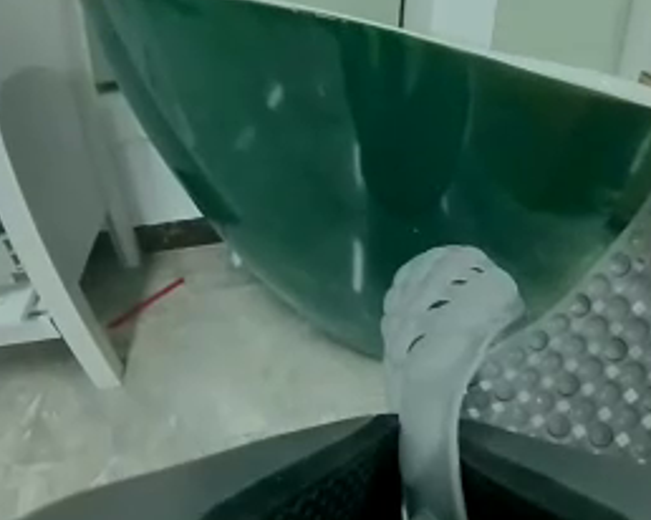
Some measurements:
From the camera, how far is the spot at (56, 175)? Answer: 23.9 inches.
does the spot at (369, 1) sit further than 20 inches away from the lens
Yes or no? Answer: yes
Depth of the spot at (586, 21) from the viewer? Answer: I'd estimate 42.5 inches.
